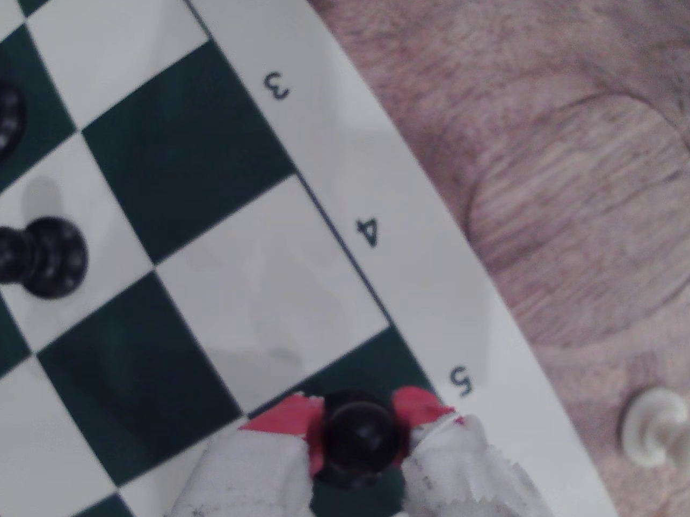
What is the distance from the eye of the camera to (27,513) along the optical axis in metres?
0.134

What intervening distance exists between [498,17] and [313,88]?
0.147ft

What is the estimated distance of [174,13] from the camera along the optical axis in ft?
0.448

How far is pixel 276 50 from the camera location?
0.447ft

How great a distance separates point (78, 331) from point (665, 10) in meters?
0.160

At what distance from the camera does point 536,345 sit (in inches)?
5.32

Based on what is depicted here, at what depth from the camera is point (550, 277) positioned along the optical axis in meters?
0.135

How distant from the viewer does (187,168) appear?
0.136m

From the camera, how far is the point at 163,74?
0.136m

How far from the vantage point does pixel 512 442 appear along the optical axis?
13.4cm

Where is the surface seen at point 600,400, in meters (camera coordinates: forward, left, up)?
(0.135, -0.057, -0.031)

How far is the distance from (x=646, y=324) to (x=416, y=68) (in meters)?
0.076

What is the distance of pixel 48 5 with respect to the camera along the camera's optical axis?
13.7cm

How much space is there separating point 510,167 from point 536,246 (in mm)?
18

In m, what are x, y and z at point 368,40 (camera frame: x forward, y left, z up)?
(0.136, -0.005, 0.047)

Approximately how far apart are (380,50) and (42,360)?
102mm

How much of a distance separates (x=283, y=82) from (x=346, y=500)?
0.090 meters

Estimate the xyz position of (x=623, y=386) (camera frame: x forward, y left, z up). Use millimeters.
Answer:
(135, -63, -28)
